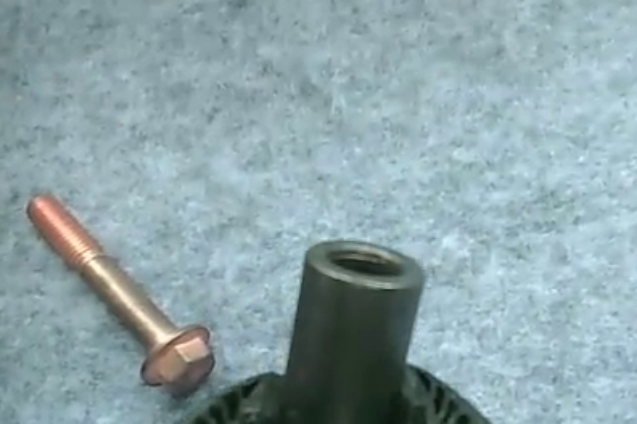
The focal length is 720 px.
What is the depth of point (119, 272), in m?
0.202
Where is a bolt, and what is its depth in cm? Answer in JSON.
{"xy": [180, 358], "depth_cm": 18.5}
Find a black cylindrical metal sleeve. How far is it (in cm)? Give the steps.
Pixel: (359, 286)
Endpoints: (289, 354), (403, 377)
Span in the image = sqrt((403 - 289)^2 + (377 - 354)^2) = 116 px
Actual span ≈ 1.8 cm
Depth = focal length * actual span / span in the image = 720 * 1.8 / 116 = 11.2 cm
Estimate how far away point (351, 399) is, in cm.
11.1
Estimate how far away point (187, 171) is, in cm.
21.9
